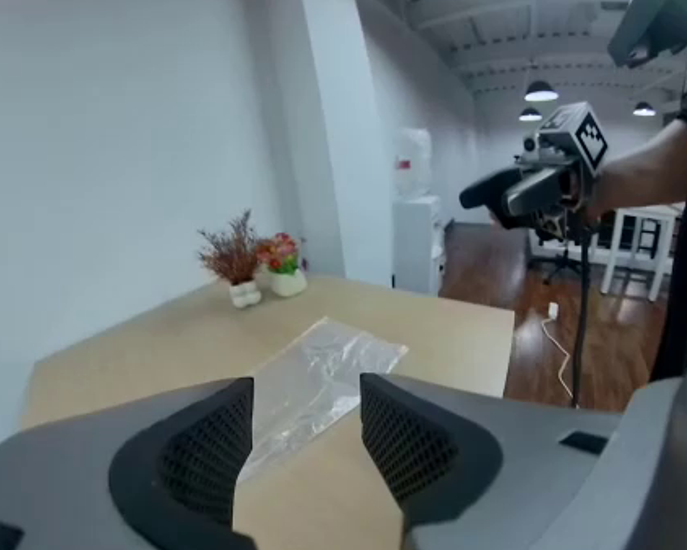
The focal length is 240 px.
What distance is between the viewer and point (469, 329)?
529 mm

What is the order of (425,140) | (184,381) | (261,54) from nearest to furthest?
(184,381), (261,54), (425,140)

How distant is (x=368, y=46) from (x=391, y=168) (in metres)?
1.197

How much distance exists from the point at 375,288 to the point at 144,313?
86.0 cm

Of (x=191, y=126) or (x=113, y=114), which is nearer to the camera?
(x=113, y=114)

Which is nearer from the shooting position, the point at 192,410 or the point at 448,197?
the point at 192,410

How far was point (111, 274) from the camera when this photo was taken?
0.648 m

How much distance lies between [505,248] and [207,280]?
3.419 meters

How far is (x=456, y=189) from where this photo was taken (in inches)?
151.19

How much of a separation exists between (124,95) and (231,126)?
18.65 inches

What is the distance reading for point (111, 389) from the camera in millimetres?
405

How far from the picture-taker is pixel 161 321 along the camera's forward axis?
0.697m

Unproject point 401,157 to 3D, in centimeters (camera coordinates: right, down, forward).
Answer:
(42.1, -81.3, 160.6)

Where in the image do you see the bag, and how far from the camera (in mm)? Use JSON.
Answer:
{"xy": [316, 378], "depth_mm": 457}

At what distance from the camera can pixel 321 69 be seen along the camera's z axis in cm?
94.2

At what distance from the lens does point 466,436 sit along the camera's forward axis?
0.174 feet

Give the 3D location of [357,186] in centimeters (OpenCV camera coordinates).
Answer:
(8.2, -47.7, 128.0)

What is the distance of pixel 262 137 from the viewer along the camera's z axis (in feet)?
3.455
